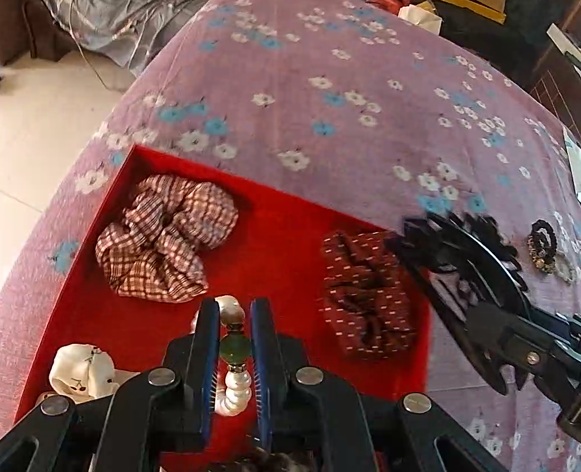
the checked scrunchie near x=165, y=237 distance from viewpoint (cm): 19.3
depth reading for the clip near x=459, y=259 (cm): 14.1
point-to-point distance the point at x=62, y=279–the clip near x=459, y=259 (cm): 22.9
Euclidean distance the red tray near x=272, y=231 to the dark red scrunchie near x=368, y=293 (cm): 8.2
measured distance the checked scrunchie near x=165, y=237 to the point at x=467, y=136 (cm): 41.2
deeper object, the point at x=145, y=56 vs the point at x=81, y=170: point at x=145, y=56
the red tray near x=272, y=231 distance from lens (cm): 25.3
